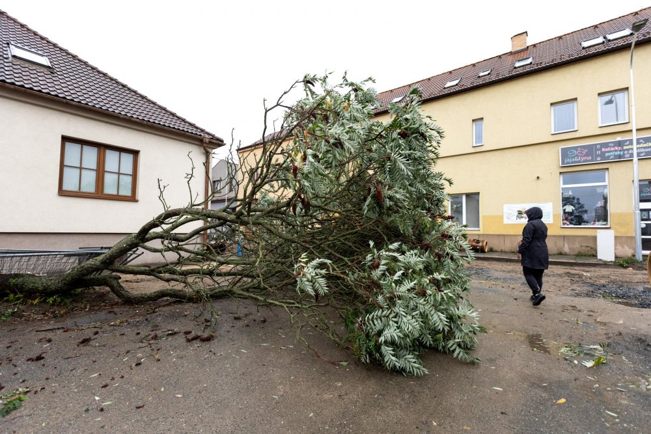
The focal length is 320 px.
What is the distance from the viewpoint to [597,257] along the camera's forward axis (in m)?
11.1

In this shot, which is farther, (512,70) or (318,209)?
(512,70)

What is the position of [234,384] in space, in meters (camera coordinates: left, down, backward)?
(0.77, 1.42, -2.72)

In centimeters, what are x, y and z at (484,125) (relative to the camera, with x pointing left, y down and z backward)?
(-724, -417, -1460)

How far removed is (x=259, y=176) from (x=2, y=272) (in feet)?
13.6

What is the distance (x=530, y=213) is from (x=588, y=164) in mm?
8845

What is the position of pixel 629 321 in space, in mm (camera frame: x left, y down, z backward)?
(-4254, 1465, -4488)

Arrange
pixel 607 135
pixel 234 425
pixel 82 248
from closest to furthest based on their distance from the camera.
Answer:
pixel 234 425
pixel 82 248
pixel 607 135

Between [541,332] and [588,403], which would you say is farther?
[541,332]

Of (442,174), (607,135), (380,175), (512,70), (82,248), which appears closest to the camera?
(380,175)

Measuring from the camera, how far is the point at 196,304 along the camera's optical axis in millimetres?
5090

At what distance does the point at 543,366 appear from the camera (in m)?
3.17

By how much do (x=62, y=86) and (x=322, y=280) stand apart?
9.62 m

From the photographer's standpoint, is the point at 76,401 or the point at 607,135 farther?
the point at 607,135

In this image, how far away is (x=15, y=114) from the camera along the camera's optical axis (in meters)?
7.02

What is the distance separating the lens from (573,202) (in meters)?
12.2

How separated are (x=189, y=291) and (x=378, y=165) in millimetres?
3606

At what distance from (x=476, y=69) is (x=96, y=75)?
17350 mm

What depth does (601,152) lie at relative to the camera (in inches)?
462

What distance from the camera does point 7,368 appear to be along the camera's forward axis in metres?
2.85

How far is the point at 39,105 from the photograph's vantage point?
7355 mm

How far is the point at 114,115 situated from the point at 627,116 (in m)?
16.6

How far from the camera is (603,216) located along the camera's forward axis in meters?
11.6
